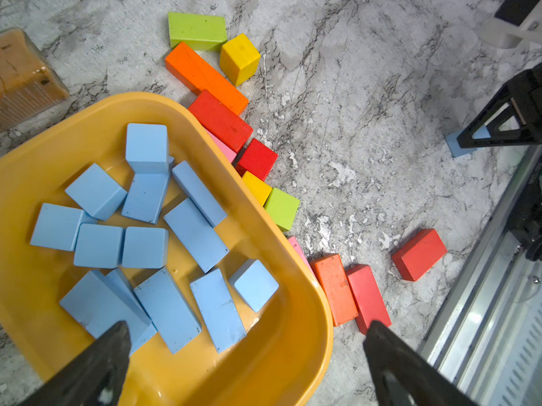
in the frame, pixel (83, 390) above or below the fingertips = Below
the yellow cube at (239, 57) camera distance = 23.4 centimeters
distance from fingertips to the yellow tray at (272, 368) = 13.3 centimeters
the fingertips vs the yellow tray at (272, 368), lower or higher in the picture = Higher
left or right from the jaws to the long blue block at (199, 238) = Left
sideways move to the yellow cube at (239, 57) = Left: 0.3 centimeters
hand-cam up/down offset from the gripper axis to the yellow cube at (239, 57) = Up: 9.7 centimeters
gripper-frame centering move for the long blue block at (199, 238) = Left: 3.8 centimeters, then down: 3.6 centimeters
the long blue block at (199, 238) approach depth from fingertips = 10.8 centimeters
